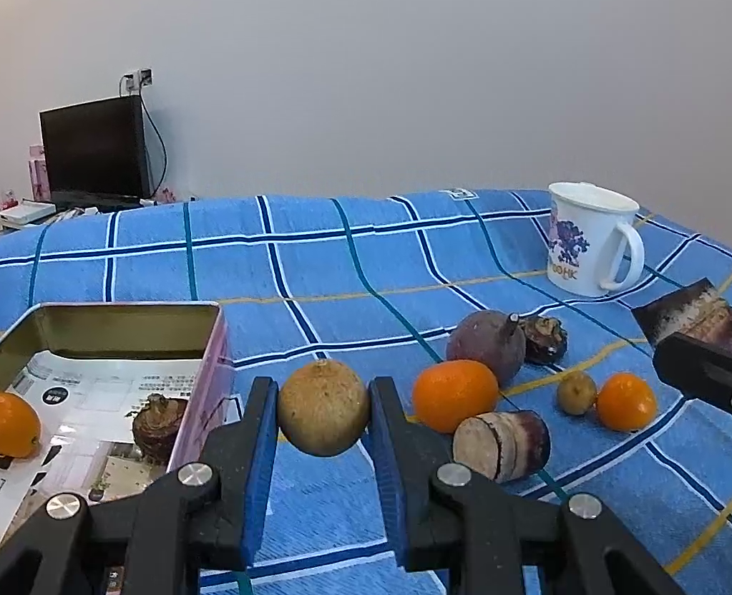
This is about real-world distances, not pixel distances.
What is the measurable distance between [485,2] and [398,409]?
1.39 m

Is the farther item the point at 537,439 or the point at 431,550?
the point at 537,439

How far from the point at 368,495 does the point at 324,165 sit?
1400mm

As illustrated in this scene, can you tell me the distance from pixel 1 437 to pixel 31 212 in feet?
7.32

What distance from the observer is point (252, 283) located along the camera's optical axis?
0.38m

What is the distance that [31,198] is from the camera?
6.949ft

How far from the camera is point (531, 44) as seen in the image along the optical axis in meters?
1.10

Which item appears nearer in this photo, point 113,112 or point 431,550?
point 431,550

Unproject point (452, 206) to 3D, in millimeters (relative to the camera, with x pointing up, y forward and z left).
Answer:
(100, 477, -97)

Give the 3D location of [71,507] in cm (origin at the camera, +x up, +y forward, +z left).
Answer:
(-3.9, 6.0, 5.2)

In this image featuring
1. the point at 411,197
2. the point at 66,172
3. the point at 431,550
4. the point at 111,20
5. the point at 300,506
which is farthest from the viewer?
the point at 66,172

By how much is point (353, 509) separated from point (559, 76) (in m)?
1.33

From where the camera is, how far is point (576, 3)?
0.99 meters

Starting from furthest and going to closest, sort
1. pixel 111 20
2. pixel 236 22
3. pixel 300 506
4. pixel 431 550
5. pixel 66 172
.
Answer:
pixel 66 172 > pixel 111 20 > pixel 236 22 > pixel 300 506 > pixel 431 550

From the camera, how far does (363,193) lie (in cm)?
147.1

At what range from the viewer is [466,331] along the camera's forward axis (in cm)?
26.7

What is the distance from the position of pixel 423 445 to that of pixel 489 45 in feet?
4.47

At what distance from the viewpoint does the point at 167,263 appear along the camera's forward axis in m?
0.37

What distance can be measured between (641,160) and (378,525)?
1371 millimetres

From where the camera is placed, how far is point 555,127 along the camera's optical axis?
3.873ft

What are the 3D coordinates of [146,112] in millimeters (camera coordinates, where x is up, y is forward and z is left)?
(748, 1501, 874)

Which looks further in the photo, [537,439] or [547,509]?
[537,439]

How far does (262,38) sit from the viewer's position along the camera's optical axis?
52.60 inches
